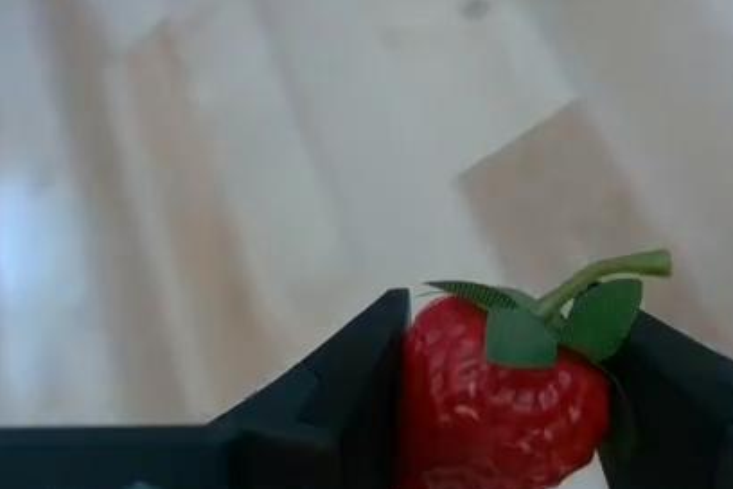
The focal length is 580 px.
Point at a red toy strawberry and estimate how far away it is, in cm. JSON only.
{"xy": [507, 391], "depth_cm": 7.7}
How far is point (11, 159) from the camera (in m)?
0.306
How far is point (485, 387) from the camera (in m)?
0.077
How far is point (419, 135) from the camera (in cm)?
20.4
